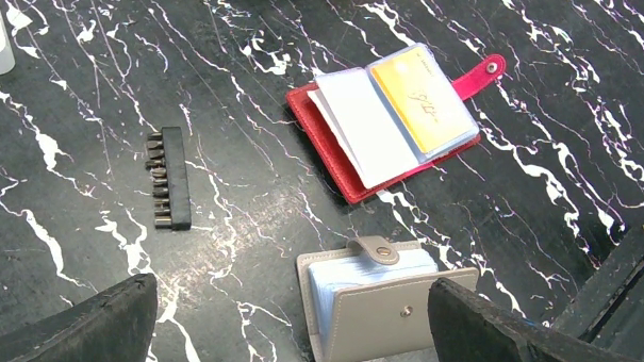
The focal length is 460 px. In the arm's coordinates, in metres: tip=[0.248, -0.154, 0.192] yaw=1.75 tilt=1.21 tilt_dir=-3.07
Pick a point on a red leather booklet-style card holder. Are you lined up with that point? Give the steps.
Red leather booklet-style card holder: pixel (486, 71)
Where the gripper would land if lowered straight down: (220, 336)
Offset right in the picture ≈ 0.227 m
Offset up in the picture ≈ 0.240 m
Picture right, in the arm's axes = (cos(yaw), sin(yaw)) = (cos(1.75), sin(1.75)) = (-0.178, 0.984)
Picture up, in the arm's axes = (-sin(yaw), cos(yaw)) = (-0.984, -0.178)
Move = offset right * picture right + offset up * picture up = 0.227 * (-0.178, 0.984) + 0.240 * (-0.984, -0.178) = (-0.277, 0.181) m
Target = tip + move = (0.248, -0.154) + (-0.277, 0.181) = (-0.029, 0.027) m
Distance to move = sqrt((-0.277)^2 + 0.181^2) = 0.331 m
Lined up (within 0.02 m)? 0.331 >= 0.02, so no
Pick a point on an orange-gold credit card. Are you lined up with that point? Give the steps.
Orange-gold credit card: pixel (427, 103)
Where the gripper would land if lowered straight down: (220, 336)
Offset right in the picture ≈ 0.159 m
Offset up in the picture ≈ 0.192 m
Picture right, in the arm's axes = (cos(yaw), sin(yaw)) = (cos(1.75), sin(1.75)) = (-0.178, 0.984)
Picture up, in the arm's axes = (-sin(yaw), cos(yaw)) = (-0.984, -0.178)
Move = offset right * picture right + offset up * picture up = 0.159 * (-0.178, 0.984) + 0.192 * (-0.984, -0.178) = (-0.217, 0.122) m
Target = tip + move = (0.248, -0.154) + (-0.217, 0.122) = (0.031, -0.032) m
Distance to move = sqrt((-0.217)^2 + 0.122^2) = 0.249 m
Lined up (within 0.02 m)? 0.249 >= 0.02, so no
